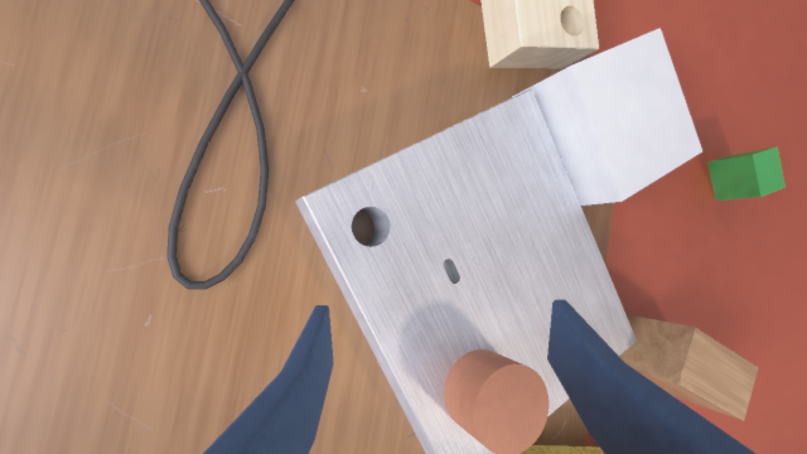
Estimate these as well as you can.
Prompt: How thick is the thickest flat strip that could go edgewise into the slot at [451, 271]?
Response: approximately 0.5cm

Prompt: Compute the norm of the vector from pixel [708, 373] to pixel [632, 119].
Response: approximately 12.6cm

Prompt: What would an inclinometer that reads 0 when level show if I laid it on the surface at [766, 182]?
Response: approximately 0°

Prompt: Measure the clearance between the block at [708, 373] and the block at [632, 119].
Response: approximately 7.3cm

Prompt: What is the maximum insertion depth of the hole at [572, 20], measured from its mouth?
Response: approximately 1.0cm

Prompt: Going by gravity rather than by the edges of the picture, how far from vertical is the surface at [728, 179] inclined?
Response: approximately 0°

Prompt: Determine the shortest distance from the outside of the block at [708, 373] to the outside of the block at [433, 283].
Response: approximately 1.2cm

